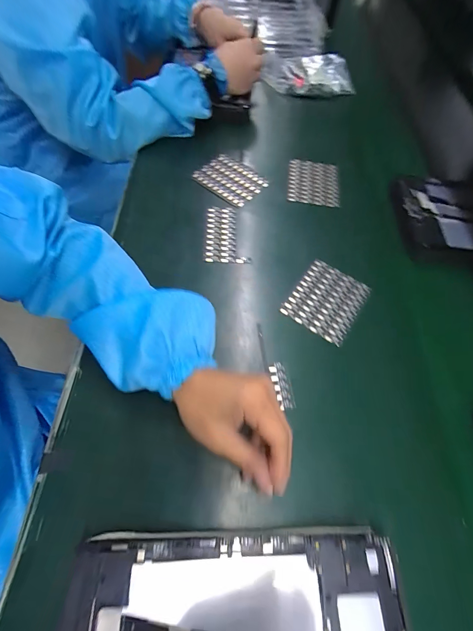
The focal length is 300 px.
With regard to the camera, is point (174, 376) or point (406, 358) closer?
point (174, 376)

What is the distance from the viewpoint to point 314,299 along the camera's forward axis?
37.0 centimetres

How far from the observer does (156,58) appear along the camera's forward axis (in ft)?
2.211

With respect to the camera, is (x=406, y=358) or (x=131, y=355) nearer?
(x=131, y=355)

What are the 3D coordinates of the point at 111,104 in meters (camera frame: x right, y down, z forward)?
(-0.185, -0.313, 0.444)

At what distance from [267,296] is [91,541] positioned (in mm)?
283

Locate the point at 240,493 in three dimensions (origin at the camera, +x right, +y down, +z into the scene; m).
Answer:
(0.004, 0.164, 0.275)

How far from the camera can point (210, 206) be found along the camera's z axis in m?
0.437

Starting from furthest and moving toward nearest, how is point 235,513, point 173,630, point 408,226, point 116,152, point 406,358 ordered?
point 116,152, point 408,226, point 406,358, point 235,513, point 173,630

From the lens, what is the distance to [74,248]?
0.966ft

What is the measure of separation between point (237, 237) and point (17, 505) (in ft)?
1.280

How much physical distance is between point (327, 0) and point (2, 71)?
74.7 centimetres

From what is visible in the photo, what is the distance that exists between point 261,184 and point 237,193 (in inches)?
1.81

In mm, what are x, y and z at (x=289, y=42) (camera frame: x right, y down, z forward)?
(118, -610, 669)

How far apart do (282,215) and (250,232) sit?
0.060m

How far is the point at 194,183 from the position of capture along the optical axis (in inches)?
18.32

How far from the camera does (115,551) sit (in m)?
0.226

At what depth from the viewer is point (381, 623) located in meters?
0.217

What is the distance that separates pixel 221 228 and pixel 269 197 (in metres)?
0.104

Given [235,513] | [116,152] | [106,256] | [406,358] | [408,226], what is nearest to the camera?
[235,513]

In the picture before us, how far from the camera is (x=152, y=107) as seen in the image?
475mm

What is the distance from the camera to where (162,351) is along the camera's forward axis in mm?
257

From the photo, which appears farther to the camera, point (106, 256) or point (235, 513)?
point (106, 256)
